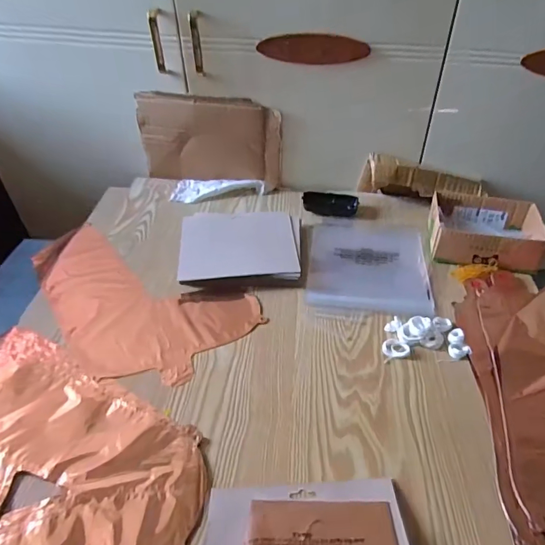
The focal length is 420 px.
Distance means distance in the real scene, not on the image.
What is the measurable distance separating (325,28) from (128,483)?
3.490ft

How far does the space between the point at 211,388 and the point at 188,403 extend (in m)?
0.03

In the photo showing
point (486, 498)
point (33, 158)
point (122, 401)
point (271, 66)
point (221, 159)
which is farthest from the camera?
point (33, 158)

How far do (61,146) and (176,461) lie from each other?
91.2cm

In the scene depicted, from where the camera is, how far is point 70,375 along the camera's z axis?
57.1 centimetres

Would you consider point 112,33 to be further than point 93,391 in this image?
Yes

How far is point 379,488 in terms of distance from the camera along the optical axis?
445mm

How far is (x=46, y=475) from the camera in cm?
47.6

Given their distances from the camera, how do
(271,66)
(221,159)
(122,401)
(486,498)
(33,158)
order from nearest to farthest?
(486,498) < (122,401) < (271,66) < (221,159) < (33,158)

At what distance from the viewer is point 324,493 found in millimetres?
447

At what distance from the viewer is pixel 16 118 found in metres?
1.02

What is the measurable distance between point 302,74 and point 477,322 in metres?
0.54

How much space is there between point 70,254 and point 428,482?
0.66 metres

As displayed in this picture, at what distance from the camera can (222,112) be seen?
2.698 ft

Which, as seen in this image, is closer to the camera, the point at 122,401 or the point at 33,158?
the point at 122,401

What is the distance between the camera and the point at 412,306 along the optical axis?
0.65 m

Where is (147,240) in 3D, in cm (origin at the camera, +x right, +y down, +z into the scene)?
(-22.1, -5.7, 77.5)

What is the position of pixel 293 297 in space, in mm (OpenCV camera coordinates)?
(34, 39, 664)

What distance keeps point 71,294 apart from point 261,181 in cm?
42.2

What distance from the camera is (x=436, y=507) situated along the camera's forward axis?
1.430 ft

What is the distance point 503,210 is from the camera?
762mm

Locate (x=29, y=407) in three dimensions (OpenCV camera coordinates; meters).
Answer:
(-0.294, 0.164, 0.542)
